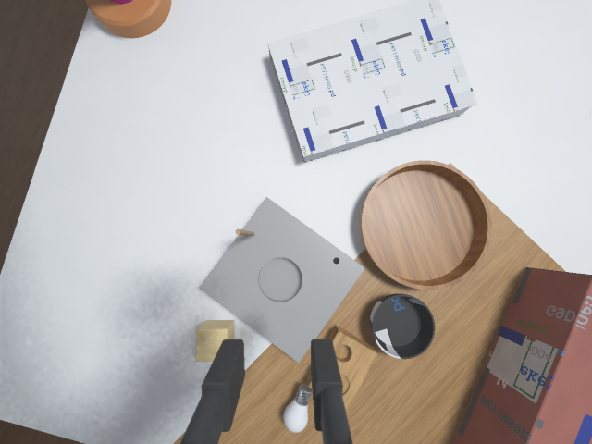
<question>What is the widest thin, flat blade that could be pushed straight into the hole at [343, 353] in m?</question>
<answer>0.017</answer>
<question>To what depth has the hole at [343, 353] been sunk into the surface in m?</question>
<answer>0.008</answer>
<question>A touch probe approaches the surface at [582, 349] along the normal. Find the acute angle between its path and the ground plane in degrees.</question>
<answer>90</answer>
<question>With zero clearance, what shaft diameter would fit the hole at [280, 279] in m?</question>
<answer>0.046</answer>
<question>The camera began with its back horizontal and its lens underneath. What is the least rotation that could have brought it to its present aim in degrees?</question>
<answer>4</answer>
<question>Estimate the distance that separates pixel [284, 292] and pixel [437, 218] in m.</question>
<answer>0.185</answer>
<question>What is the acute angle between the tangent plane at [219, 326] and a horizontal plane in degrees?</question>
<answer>88</answer>
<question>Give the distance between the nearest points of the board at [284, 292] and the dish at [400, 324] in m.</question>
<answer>0.030</answer>
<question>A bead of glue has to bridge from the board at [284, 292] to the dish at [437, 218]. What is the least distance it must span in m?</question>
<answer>0.011</answer>
